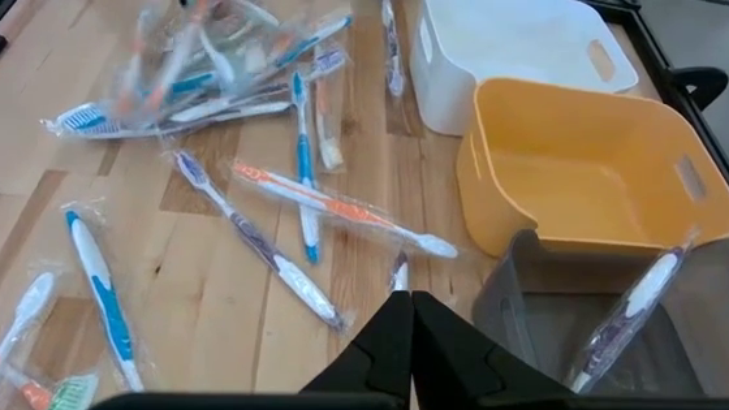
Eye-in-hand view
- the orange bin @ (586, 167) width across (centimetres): 21
